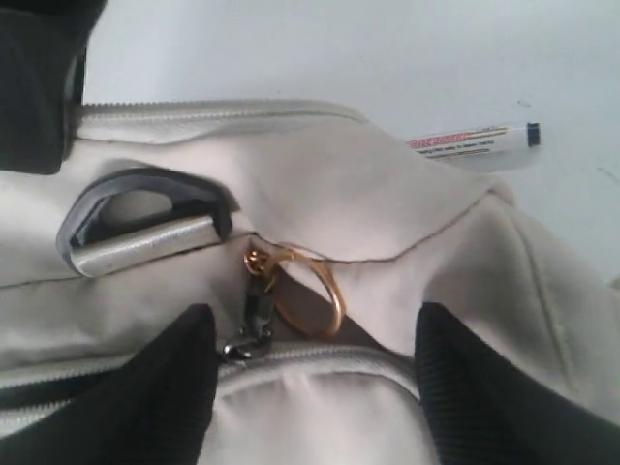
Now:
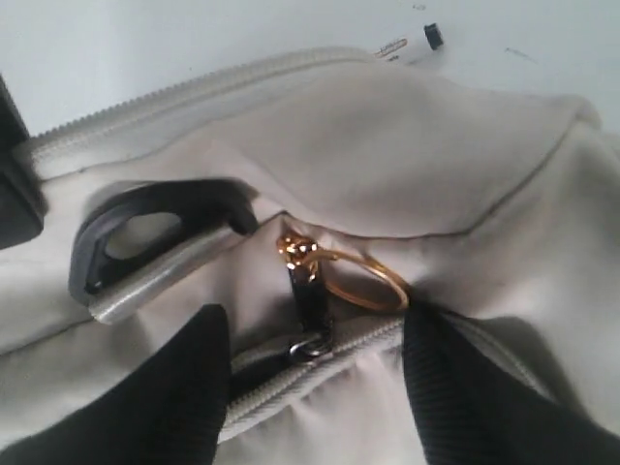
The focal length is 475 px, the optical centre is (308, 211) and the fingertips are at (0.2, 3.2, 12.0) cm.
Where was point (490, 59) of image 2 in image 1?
[581, 172]
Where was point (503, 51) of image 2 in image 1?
[595, 169]
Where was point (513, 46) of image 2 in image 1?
[607, 168]
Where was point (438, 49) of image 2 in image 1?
[534, 148]
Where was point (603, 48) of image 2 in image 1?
out of view
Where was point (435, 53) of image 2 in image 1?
[530, 151]
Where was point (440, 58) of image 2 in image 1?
[533, 156]
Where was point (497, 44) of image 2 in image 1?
[591, 160]
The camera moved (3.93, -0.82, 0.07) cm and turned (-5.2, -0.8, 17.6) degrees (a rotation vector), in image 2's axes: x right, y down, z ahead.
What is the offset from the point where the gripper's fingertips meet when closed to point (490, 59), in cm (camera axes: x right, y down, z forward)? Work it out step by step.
Same point in image 1: (581, 172)
Lens distortion: small
With the camera's turn undone = (581, 172) rotated by (5.2, 0.8, -17.6) degrees = (563, 44)
Shift in x = 563 − 490 = 73 px
Pixels from centre = 563 − 308 = 255 px
Depth = (focal length × move right − pixels from centre × move ahead) ÷ shift = (475 × 3.93 − 255 × 0.07) ÷ 73 = (1866.75 − 17.85) ÷ 73 = 1848.9 ÷ 73 = 25.3 cm
Right of the camera = (x − centre x) × depth ÷ focal length = (490 − 308) × 25.3 ÷ 475 = 9.7 cm
Down from the camera = (y − centre y) × depth ÷ focal length = (59 − 211) × 25.3 ÷ 475 = -8.1 cm
Offset = (right, down, depth) − fingertips = (9.7, -8.1, 25.3) − (0.2, 3.2, 12.0) = (9.5, -11.3, 13.3) cm
Between the fingers? no
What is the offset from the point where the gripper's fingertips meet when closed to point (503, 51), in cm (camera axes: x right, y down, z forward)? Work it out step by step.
Same point in image 1: (595, 169)
Lens distortion: small
With the camera's turn undone = (595, 169) rotated by (5.2, 0.8, -17.6) degrees = (576, 36)
Shift in x = 576 − 503 = 73 px
Pixels from centre = 576 − 308 = 268 px
Depth = (focal length × move right − pixels from centre × move ahead) ÷ shift = (475 × 3.93 − 268 × 0.07) ÷ 73 = (1866.75 − 18.76) ÷ 73 = 1847.99 ÷ 73 = 25.3 cm
Right of the camera ≈ 10.2 cm
Down from the camera ≈ -8.4 cm
Offset = (right, down, depth) − fingertips = (10.2, -8.4, 25.3) − (0.2, 3.2, 12.0) = (10.0, -11.6, 13.3) cm
Between the fingers? no
